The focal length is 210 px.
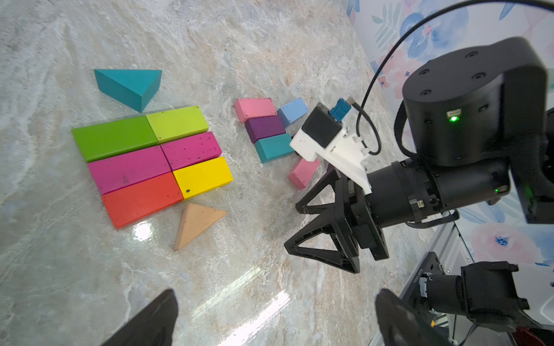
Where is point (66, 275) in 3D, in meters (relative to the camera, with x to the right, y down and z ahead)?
(-0.166, 0.076, 0.163)

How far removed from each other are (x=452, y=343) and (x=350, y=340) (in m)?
0.305

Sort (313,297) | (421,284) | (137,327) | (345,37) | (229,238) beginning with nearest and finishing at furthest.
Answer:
(137,327)
(229,238)
(313,297)
(421,284)
(345,37)

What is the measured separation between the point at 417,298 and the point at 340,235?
33.4cm

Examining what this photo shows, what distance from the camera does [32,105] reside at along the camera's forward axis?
0.604ft

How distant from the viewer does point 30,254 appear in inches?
6.15

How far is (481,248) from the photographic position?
57.4 cm

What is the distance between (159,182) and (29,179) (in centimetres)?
9.2

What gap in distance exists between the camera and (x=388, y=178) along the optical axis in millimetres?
208

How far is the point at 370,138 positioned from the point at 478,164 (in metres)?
0.332

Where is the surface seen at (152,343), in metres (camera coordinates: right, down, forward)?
(-0.046, 0.059, 0.075)

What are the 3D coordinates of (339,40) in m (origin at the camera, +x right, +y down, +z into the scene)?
(0.162, -0.323, 0.553)

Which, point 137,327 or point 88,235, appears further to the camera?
point 88,235

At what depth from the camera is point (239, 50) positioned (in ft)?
1.131

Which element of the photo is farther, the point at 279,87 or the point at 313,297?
the point at 279,87

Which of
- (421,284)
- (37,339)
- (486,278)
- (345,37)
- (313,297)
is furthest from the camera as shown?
(345,37)

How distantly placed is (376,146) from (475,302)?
0.314 meters

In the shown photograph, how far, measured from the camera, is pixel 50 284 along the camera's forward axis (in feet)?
0.515

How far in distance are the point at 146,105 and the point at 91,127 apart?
0.061m

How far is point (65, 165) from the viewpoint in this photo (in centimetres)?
18.3

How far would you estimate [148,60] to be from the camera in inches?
10.01

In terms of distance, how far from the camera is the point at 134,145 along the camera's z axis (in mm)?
204

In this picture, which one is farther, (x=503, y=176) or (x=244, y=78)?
(x=244, y=78)
